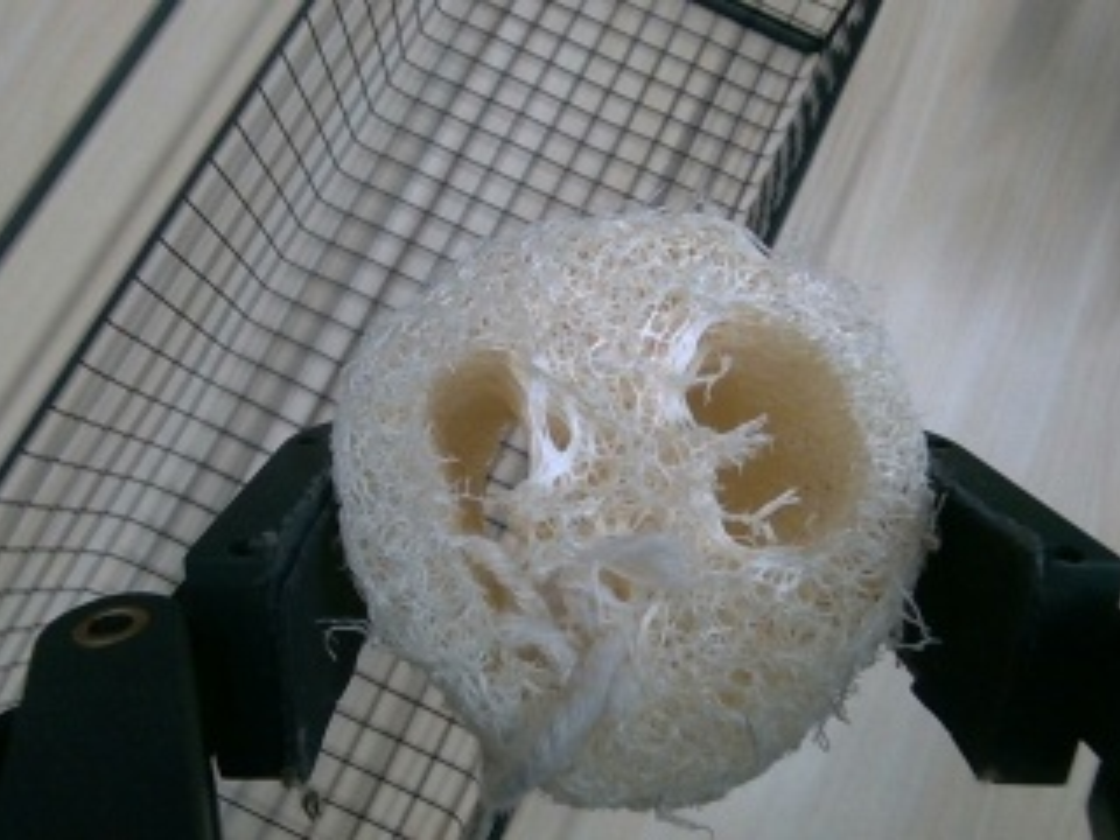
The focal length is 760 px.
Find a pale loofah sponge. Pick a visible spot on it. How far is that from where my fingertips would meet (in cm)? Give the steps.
Where the fingertips would meet: pixel (611, 470), depth ≈ 11.4 cm
Pale loofah sponge: pixel (645, 631), depth ≈ 6.0 cm
Forward = object depth - fingertip depth = 6.0 - 11.4 = -5.4 cm
Right of the fingertips ≈ -0.2 cm
Down from the fingertips ≈ 0.9 cm
Straight-line distance = sqrt(forward^2 + right^2 + down^2) = sqrt((-5.4)^2 + (-0.2)^2 + 0.9^2) = 5.5 cm
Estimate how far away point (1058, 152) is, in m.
0.30
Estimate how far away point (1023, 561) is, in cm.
6.8
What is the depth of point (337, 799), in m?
0.24
